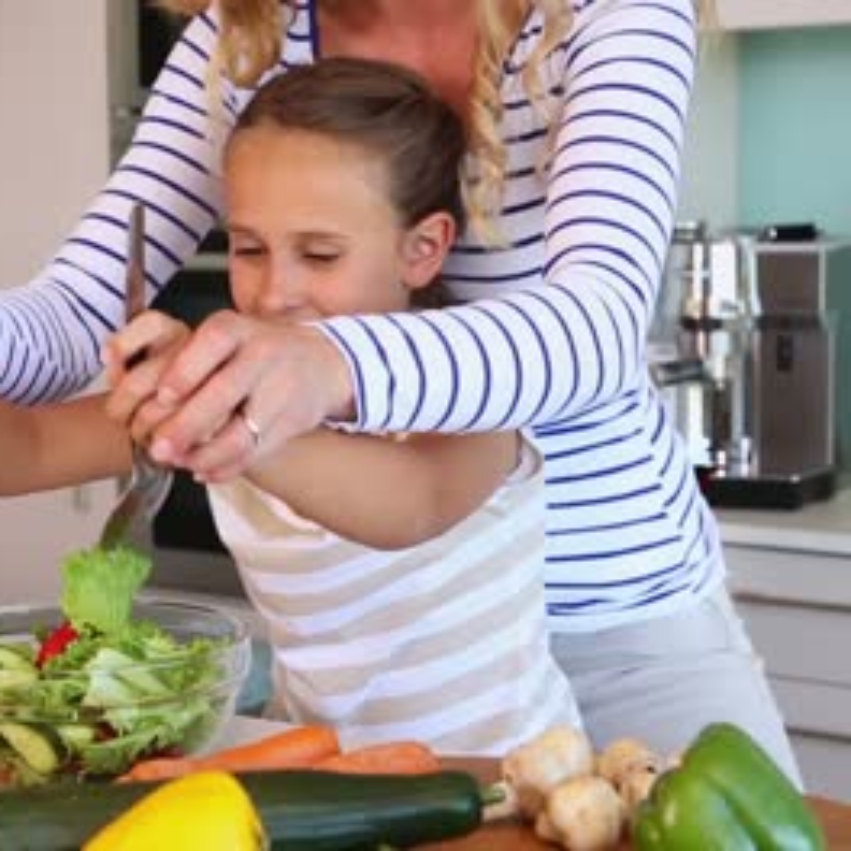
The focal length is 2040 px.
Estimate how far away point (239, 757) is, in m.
1.111
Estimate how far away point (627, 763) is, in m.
1.083
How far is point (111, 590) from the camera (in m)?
1.161
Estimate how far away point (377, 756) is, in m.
1.085
